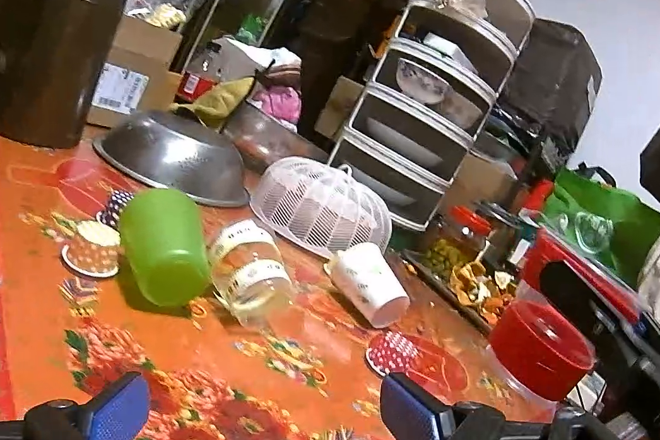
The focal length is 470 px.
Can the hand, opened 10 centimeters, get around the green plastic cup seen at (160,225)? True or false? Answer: true
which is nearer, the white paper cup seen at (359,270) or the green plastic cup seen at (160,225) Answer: the green plastic cup
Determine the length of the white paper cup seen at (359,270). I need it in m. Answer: approx. 0.095 meters
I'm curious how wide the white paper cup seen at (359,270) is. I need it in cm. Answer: approx. 5.8 centimeters
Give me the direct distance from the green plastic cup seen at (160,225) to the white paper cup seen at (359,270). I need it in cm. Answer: approx. 24.2 centimeters
